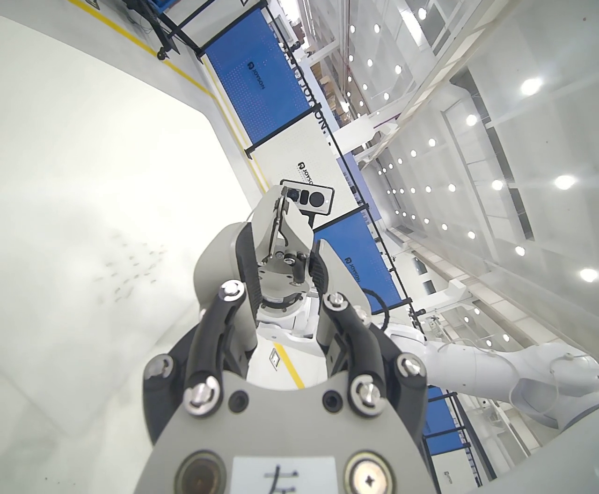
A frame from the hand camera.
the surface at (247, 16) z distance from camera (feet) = 8.3
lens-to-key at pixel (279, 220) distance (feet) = 0.5
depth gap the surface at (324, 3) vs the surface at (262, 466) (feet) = 15.9
